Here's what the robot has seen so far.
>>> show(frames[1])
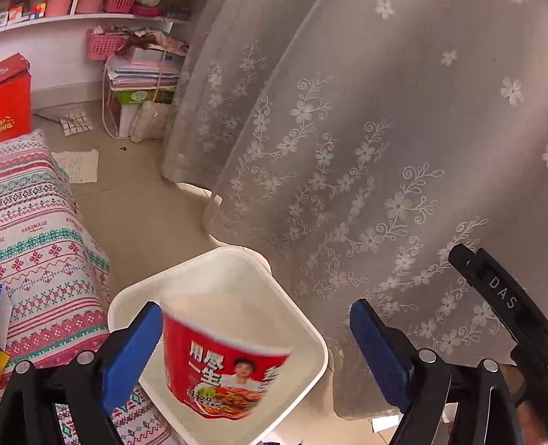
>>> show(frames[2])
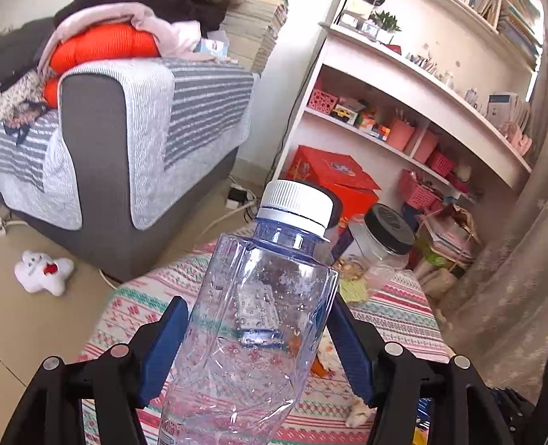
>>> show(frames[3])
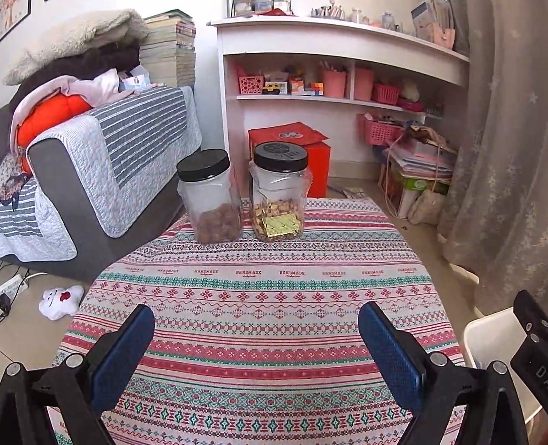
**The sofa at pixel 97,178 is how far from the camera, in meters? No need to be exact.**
0.47

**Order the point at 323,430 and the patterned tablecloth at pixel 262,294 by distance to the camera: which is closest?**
point at 323,430

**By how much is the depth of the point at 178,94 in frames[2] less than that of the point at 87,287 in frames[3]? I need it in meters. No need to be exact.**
0.25

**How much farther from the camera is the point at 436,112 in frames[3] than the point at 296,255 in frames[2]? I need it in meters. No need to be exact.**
0.83

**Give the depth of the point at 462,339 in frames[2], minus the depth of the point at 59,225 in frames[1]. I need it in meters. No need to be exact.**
0.44

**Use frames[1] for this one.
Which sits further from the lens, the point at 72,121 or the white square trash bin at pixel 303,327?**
point at 72,121

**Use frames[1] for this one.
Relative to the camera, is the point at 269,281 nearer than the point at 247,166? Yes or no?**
yes

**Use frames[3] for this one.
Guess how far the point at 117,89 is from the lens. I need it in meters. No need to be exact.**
0.59

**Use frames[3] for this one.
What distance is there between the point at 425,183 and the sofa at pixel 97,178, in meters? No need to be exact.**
1.10

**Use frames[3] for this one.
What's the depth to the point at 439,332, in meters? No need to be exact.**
0.30

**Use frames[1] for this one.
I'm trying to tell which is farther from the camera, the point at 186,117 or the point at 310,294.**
point at 186,117

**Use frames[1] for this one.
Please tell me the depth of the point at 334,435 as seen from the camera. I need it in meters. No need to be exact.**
0.45

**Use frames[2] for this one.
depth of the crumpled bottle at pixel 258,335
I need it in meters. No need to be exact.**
0.09

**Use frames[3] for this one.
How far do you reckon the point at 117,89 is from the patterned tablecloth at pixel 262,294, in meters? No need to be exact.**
0.73

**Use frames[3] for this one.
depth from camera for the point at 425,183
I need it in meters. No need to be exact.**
0.89

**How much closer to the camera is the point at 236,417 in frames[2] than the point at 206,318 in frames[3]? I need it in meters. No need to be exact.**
0.25

